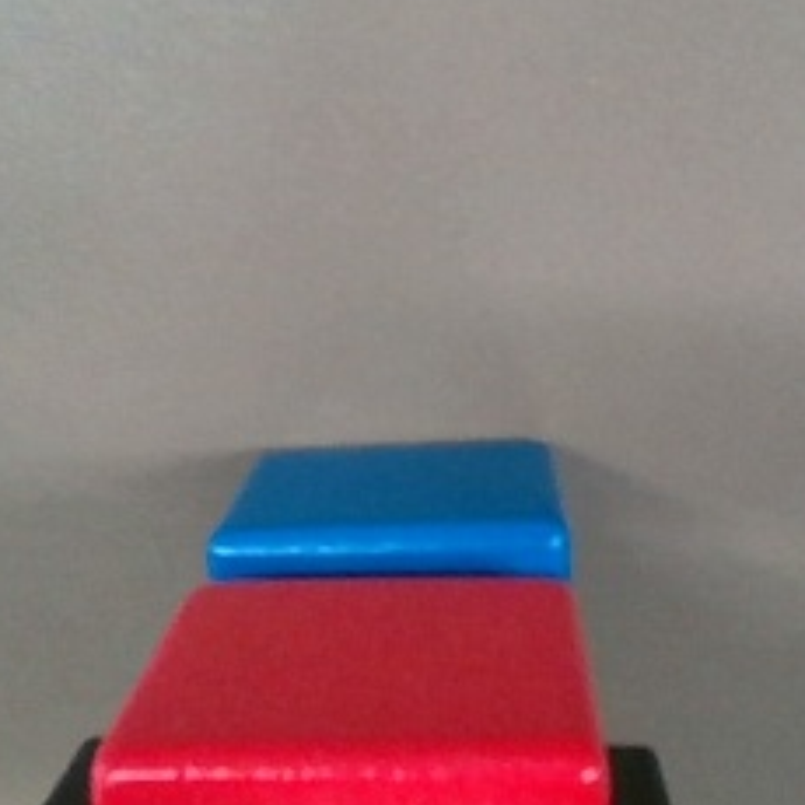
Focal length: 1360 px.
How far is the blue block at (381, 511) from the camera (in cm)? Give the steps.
Physical span ≈ 4.7 cm
Edge pixels: (229, 511), (565, 511)
Span in the image = 565 - 229 = 336 px
Distance = focal length · physical span / span in the image = 1360 · 4.7 / 336 = 19.0 cm
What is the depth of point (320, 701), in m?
0.144
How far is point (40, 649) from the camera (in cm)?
23.3
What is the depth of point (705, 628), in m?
0.233
